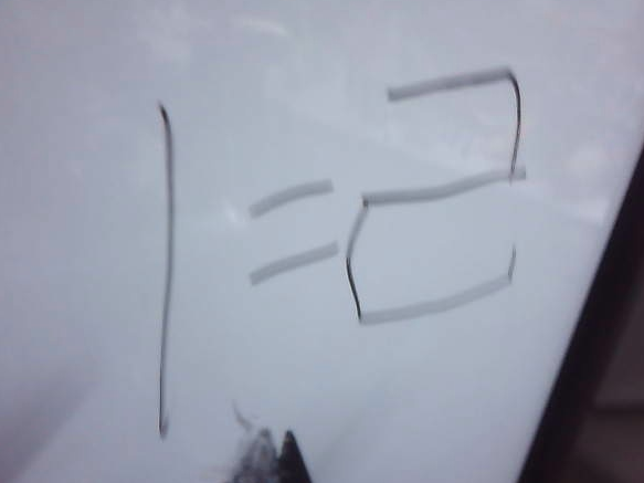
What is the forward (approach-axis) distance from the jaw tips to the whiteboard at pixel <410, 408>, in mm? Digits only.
139
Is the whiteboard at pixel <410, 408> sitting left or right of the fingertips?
right
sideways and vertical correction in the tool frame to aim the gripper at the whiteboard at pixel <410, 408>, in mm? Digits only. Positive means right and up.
[57, -134]
